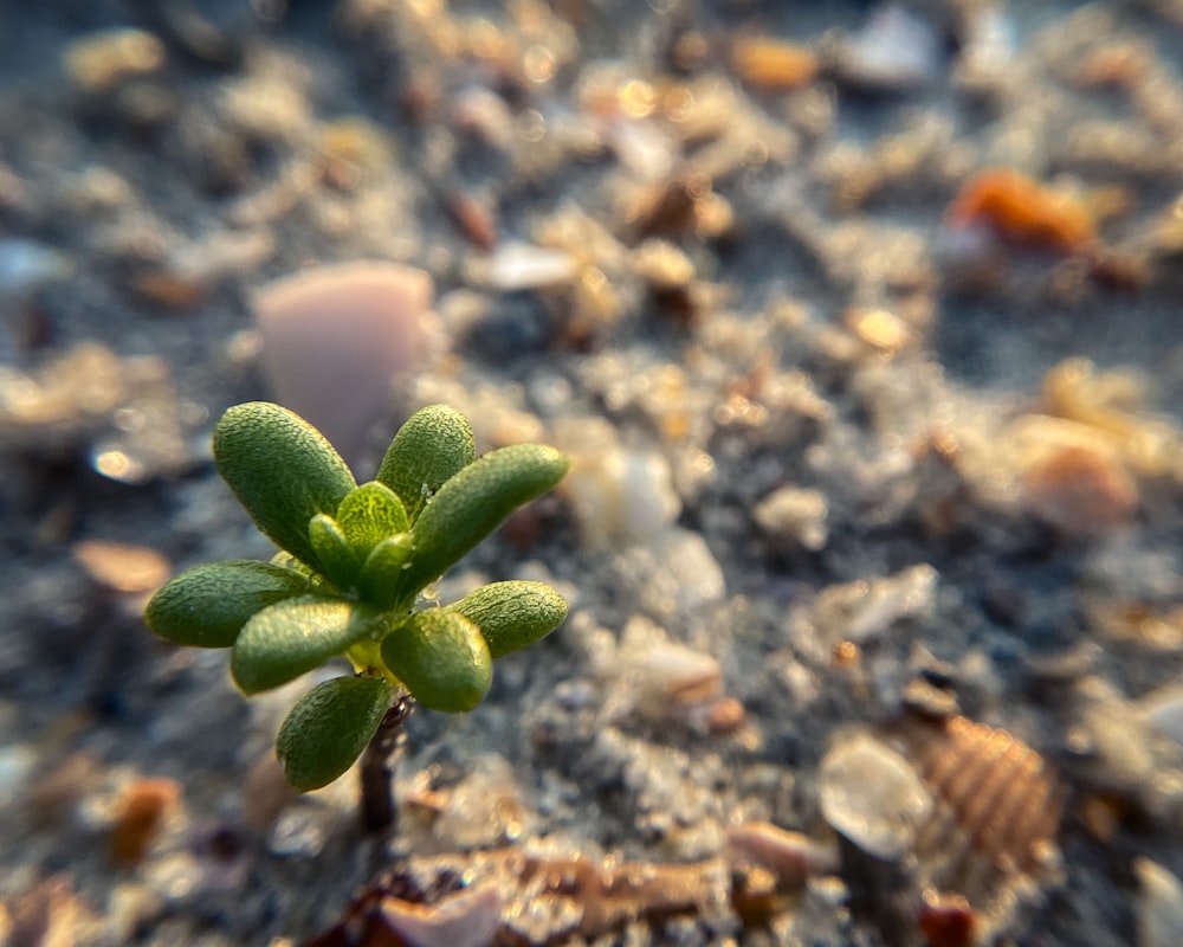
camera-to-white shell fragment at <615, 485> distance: 52 millimeters
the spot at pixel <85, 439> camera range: 54 millimeters
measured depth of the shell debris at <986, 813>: 44 millimeters
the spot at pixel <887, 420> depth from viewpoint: 59 millimeters
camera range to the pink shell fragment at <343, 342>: 55 millimeters
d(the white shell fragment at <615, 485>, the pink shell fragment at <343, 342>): 16 millimeters
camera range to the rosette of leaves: 35 millimeters
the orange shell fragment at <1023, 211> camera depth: 67 millimeters
